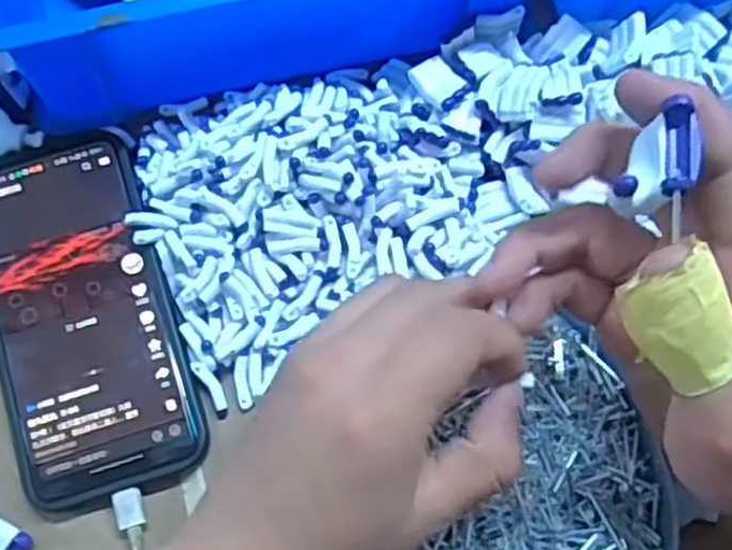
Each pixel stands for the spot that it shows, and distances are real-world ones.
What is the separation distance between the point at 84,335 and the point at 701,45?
307mm

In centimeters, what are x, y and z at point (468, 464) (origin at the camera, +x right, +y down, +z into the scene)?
(3.2, 6.0, 24.7)

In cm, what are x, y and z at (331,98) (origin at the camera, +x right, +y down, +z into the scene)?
(-1.6, -7.8, 36.4)

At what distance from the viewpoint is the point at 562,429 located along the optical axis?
0.305 m

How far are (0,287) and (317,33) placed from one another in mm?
186

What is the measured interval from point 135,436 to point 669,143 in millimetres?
227

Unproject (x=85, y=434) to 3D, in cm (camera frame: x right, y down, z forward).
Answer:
(-11.7, 6.6, 32.3)

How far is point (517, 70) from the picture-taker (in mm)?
364

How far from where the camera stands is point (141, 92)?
37.8 centimetres

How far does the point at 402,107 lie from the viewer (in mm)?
377

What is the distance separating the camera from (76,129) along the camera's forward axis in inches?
14.80

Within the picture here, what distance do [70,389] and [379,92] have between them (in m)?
0.191

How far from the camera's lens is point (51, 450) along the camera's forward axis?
32.0 centimetres

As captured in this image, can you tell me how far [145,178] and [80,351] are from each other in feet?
0.277

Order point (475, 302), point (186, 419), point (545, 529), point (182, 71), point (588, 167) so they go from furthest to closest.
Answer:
1. point (182, 71)
2. point (186, 419)
3. point (545, 529)
4. point (475, 302)
5. point (588, 167)

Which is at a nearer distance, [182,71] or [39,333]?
[39,333]

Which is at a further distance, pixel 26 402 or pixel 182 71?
pixel 182 71

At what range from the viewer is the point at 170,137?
37.3cm

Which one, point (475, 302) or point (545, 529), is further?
point (545, 529)

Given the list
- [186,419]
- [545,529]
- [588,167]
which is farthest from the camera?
[186,419]

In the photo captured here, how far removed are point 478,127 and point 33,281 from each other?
0.208 meters

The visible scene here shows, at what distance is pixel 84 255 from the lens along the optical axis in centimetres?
35.1

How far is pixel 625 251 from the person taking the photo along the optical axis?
256 millimetres
